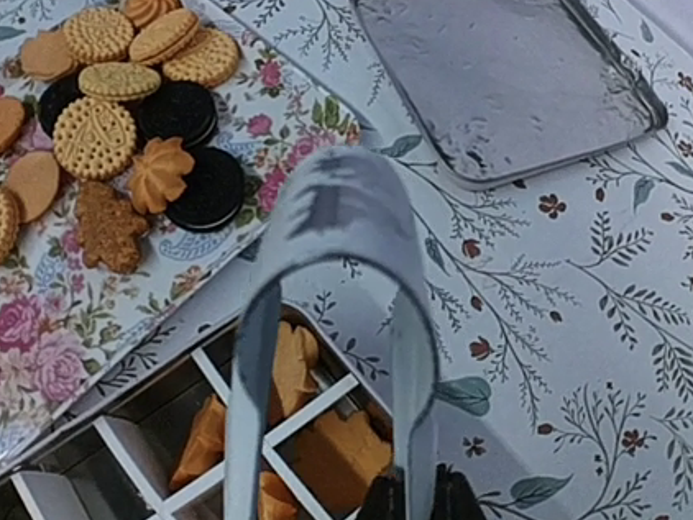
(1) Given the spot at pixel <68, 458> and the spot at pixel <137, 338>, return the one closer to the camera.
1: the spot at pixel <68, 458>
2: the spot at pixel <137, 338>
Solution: 1
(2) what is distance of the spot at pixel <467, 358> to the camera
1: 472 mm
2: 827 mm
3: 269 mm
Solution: 3
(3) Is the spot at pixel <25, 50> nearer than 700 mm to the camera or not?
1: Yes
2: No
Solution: 1
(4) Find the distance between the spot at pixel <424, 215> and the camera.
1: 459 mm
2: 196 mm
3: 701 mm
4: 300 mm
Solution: 4
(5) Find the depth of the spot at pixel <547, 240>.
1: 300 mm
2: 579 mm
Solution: 1
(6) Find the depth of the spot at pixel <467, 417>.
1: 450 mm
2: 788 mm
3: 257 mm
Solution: 3
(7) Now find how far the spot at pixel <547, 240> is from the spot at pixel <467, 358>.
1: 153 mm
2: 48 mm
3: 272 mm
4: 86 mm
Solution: 4
